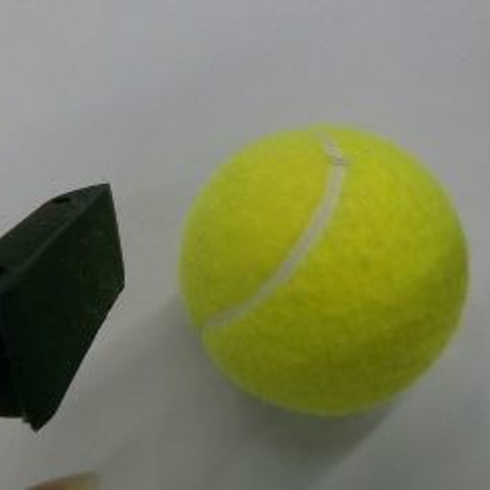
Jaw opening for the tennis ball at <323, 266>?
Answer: about 5.9 centimeters
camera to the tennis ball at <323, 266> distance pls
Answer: about 7.7 centimeters
